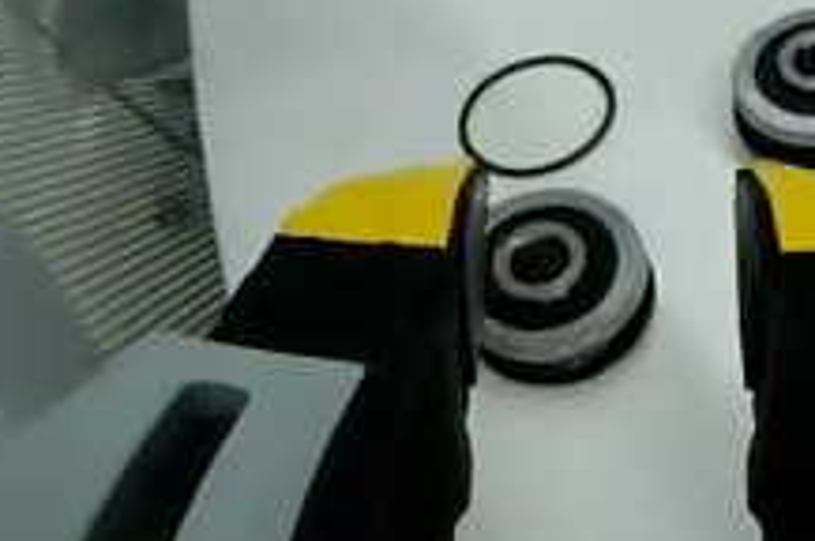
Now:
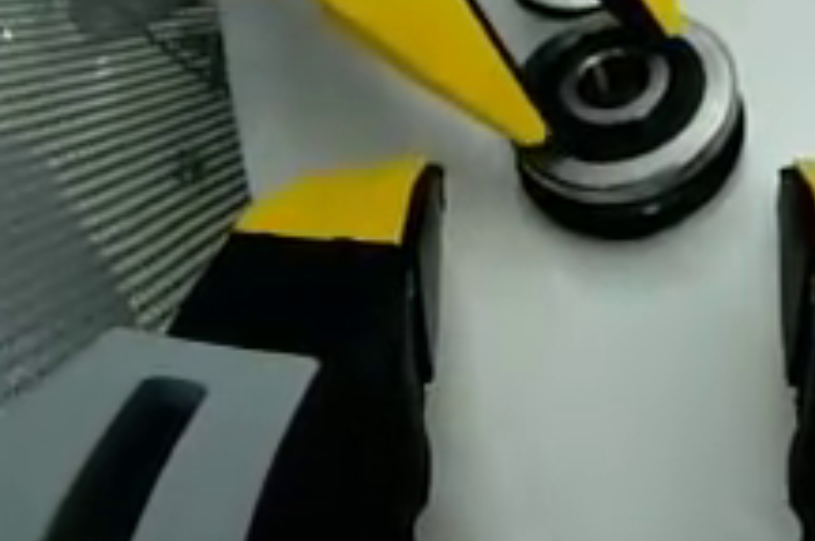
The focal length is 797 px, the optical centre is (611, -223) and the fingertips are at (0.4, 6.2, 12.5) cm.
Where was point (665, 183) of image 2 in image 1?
[585, 347]
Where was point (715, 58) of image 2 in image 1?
[627, 240]
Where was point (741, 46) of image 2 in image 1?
[655, 217]
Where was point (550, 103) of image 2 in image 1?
[484, 274]
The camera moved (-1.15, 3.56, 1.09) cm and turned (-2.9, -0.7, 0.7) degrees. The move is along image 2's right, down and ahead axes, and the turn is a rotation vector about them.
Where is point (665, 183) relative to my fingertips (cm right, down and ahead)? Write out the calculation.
In image 1: (585, 347)
Lens distortion: too large to triangulate
Depth by eye ≈ 11.6 cm
Right of the camera ≈ 0.9 cm
Down from the camera ≈ 6.5 cm
From the fingertips = (right, down, depth) − fingertips = (0.9, 6.5, 11.6) − (0.4, 6.2, 12.5) = (0.5, 0.3, -0.9) cm
Between the fingers? yes
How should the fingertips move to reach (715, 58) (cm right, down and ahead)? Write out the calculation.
In image 1: (627, 240)
Lens distortion: too large to triangulate
Depth by eye ≈ 13.4 cm
Right of the camera ≈ 1.8 cm
Down from the camera ≈ 5.0 cm
From the fingertips = (right, down, depth) − fingertips = (1.8, 5.0, 13.4) − (0.4, 6.2, 12.5) = (1.4, -1.2, 0.9) cm
Between the fingers? maybe
